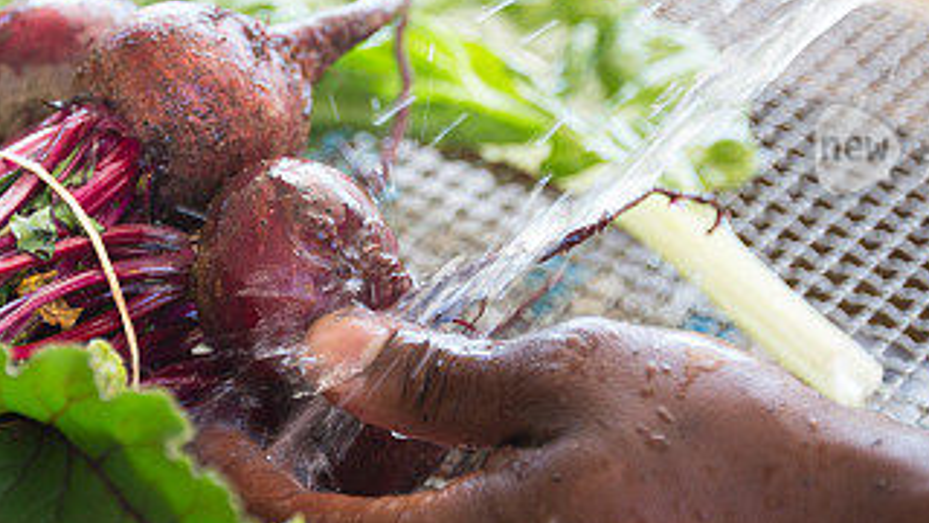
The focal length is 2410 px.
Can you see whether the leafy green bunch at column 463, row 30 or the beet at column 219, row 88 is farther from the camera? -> leafy green bunch
